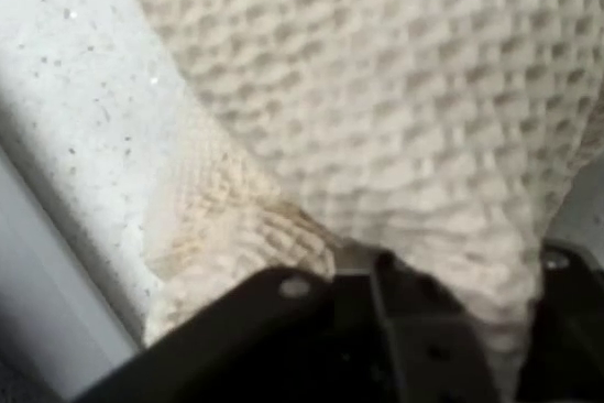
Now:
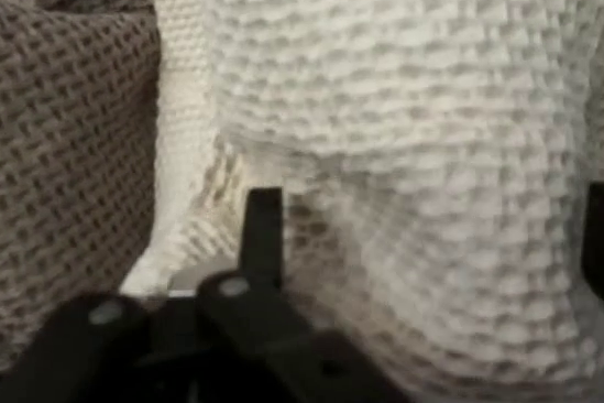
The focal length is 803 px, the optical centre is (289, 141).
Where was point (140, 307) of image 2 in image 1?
on the gripper
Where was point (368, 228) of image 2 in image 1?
out of view
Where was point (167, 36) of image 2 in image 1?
out of view
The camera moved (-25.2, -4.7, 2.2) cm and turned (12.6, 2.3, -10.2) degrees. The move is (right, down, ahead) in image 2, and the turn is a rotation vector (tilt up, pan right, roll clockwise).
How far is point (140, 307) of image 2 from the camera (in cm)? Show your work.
Same point in image 1: it moves with the camera, so can't triangulate
Depth by eye ≈ 11.7 cm
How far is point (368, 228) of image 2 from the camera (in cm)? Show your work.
Same point in image 1: out of view, so can't triangulate
Depth by eye ≈ 15.5 cm
